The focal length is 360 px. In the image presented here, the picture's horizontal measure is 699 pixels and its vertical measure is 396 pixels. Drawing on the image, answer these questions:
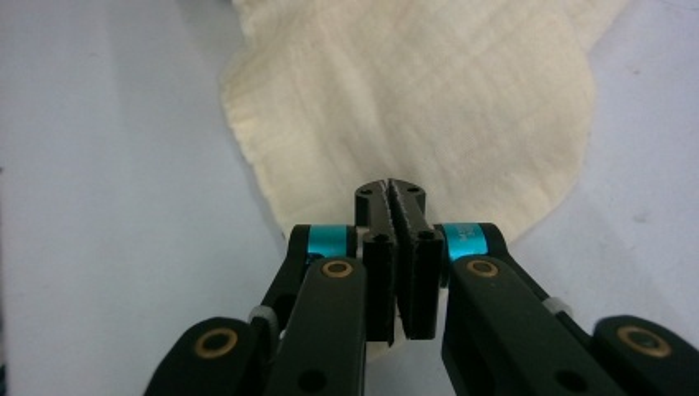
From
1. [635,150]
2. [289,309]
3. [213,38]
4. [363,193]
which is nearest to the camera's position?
[289,309]

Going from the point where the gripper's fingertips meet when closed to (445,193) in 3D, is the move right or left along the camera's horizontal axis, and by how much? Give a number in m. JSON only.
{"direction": "right", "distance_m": 0.022}

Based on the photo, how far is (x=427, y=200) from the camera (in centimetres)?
11.1

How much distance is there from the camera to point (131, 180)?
0.13m

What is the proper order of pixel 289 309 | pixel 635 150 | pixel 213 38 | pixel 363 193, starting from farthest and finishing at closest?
pixel 213 38 > pixel 635 150 > pixel 363 193 > pixel 289 309

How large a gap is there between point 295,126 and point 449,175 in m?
0.06

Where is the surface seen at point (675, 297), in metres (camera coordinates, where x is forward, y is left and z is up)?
(0.099, -0.091, -0.028)

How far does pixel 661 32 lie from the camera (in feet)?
0.45

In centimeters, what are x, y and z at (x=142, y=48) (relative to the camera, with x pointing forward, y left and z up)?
(15.7, 9.1, 6.6)

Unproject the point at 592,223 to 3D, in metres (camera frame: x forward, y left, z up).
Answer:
(0.110, -0.075, -0.008)

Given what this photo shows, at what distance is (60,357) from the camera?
10.7 centimetres

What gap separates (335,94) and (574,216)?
0.289 feet

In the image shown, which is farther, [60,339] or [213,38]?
[213,38]

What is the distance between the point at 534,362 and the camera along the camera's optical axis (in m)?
0.04

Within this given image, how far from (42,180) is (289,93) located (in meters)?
0.10

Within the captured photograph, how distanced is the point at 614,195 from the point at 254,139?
122mm

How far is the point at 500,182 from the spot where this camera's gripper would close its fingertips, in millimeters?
42

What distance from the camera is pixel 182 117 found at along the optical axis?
139 mm

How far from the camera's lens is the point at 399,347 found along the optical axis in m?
0.10

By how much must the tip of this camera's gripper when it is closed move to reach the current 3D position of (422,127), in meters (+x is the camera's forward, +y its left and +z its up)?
(0.002, -0.015, 0.029)

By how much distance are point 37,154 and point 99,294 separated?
6.9 cm

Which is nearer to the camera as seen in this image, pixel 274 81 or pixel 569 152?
pixel 569 152

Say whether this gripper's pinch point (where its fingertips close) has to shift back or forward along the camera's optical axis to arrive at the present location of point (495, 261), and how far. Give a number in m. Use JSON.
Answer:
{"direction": "back", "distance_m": 0.046}

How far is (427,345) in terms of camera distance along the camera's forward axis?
0.10 metres

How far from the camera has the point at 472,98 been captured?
128mm

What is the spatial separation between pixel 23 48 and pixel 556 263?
0.779 ft

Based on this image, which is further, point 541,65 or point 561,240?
point 541,65
